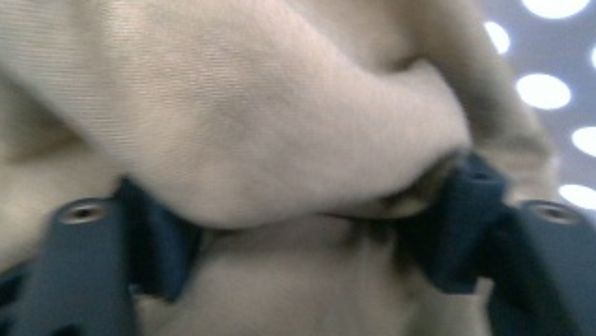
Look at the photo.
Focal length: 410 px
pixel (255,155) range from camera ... 80 mm
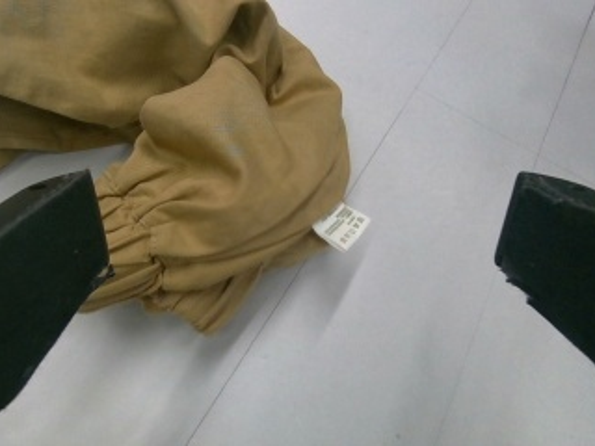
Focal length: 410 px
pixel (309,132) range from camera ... 179 mm
